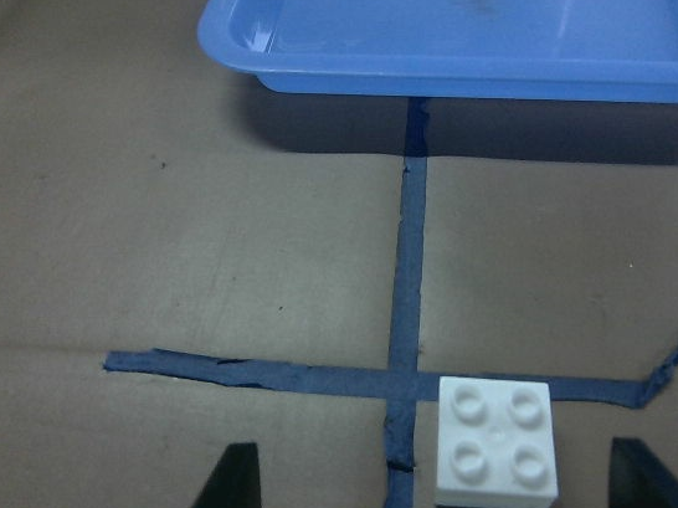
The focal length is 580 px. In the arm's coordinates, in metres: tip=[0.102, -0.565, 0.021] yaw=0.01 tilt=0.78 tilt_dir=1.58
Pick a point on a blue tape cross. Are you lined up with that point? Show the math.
Blue tape cross: at (404, 384)
Where the gripper would land if it went straight down: (431, 455)
Error right in the image ≈ -0.006 m
Error up in the image ≈ 0.030 m
Image right, in the arm's axes = (cos(yaw), sin(yaw)) = (cos(0.01), sin(0.01)) = (1.000, 0.010)
Image up, in the arm's axes = (-sin(yaw), cos(yaw)) = (-0.010, 1.000)
Move = error right × image right + error up × image up = -0.006 × (1.000, 0.010) + 0.030 × (-0.010, 1.000) = (-0.006, 0.030) m
New position = tip + move = (0.102, -0.565) + (-0.006, 0.030) = (0.096, -0.535) m
Distance to move = √((-0.006)² + 0.030²) = 0.031 m
Lined up (within 0.02 m)? 0.031 ≥ 0.02, so no
